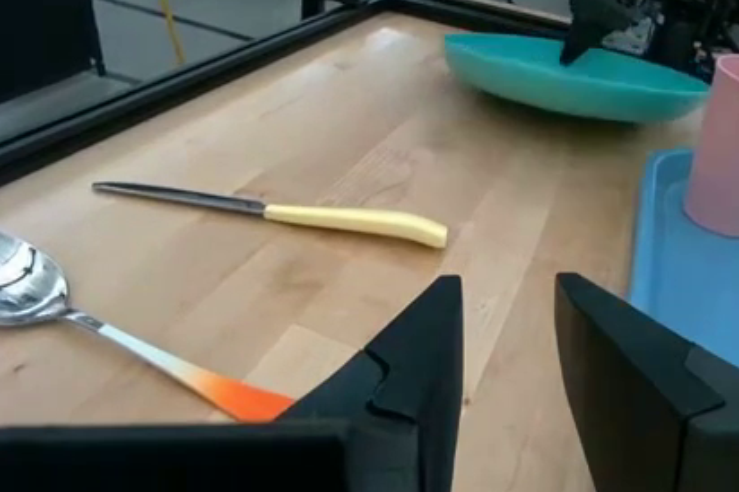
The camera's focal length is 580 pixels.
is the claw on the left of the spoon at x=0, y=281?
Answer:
No
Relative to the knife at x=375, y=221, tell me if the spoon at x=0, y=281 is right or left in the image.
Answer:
Left
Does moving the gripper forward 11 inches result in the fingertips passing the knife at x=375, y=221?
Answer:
Yes
